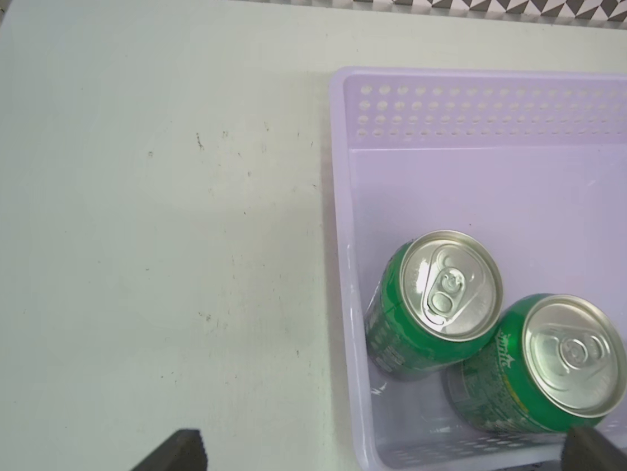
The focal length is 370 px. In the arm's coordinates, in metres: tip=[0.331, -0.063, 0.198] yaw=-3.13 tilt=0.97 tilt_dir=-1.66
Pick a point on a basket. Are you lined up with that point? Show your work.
Basket: at (510, 108)
Where the gripper would land if lowered straight down: (326, 437)
Offset right in the image ≈ 0.152 m
Offset up in the image ≈ 0.240 m
Image right, in the arm's axes = (cos(yaw), sin(yaw)) = (cos(-3.13), sin(-3.13)) = (-1.000, -0.012)
Image up, in the arm's axes = (-sin(yaw), cos(yaw)) = (0.012, -1.000)
Move = offset right × image right + offset up × image up = 0.152 × (-1.000, -0.012) + 0.240 × (0.012, -1.000) = (-0.149, -0.242) m
Goal = tip + move = (0.331, -0.063) + (-0.149, -0.242) = (0.182, -0.305) m
Length of the move = √((-0.149)² + (-0.242)²) = 0.284 m
Lined up (within 0.02 m)? 0.284 ≥ 0.02, so no
